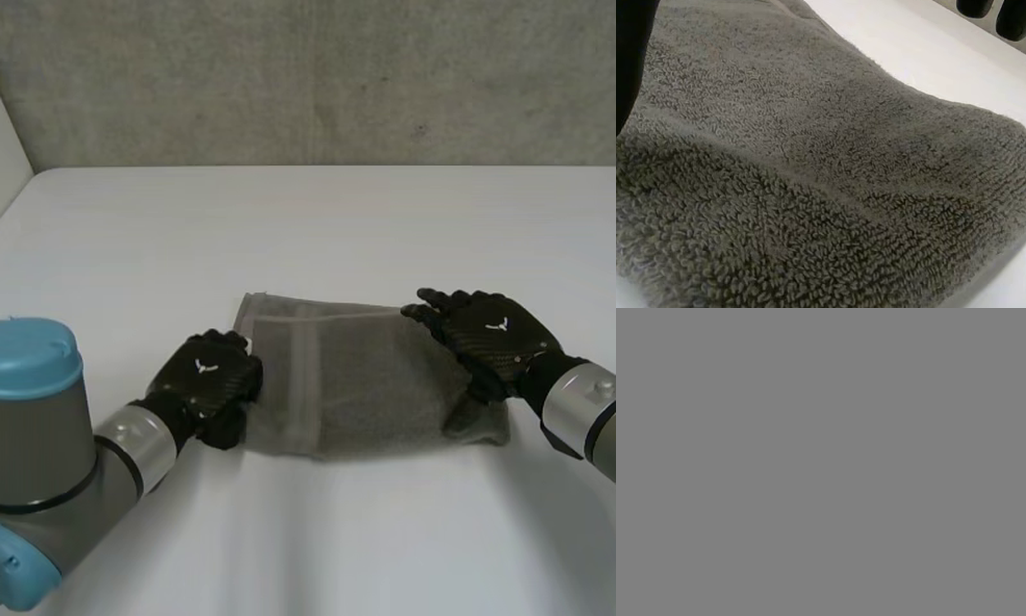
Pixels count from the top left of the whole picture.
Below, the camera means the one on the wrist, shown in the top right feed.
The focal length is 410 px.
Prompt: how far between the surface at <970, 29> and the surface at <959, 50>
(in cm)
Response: Roughly 15.4 centimetres.

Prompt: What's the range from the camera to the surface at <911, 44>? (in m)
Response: Roughly 0.438 metres from the viewpoint.

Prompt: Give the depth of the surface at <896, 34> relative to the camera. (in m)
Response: Maybe 0.448 metres.

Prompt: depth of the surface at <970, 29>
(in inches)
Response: Around 24.3 inches.

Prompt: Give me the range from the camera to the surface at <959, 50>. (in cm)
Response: Around 49.2 centimetres.

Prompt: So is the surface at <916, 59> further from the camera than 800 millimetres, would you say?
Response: No

